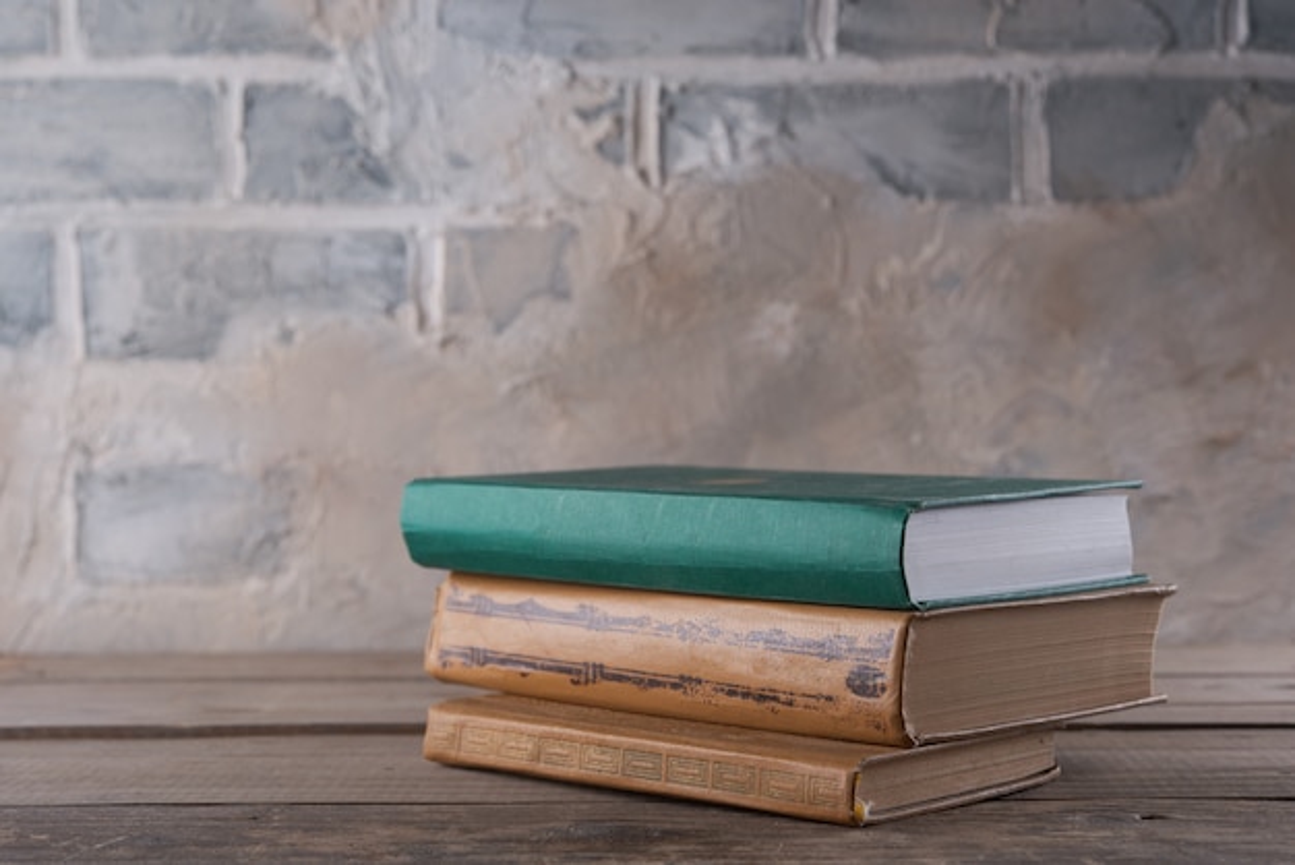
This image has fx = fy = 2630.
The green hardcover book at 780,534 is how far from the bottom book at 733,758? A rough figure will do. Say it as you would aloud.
seventy-seven millimetres

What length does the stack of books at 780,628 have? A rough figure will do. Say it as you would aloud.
two hundred forty-six millimetres

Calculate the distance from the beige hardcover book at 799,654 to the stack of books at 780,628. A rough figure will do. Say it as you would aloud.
twelve millimetres

